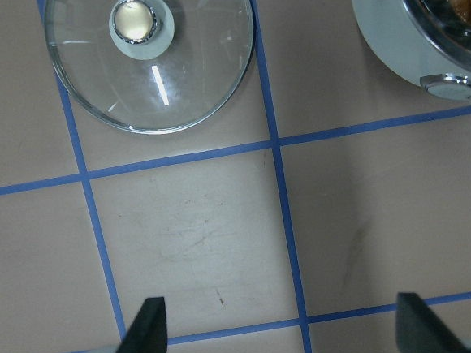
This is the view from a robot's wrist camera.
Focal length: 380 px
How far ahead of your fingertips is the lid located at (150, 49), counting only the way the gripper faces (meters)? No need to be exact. approx. 0.26 meters
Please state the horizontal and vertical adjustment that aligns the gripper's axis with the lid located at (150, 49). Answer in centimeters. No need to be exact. left 12 centimeters and up 16 centimeters
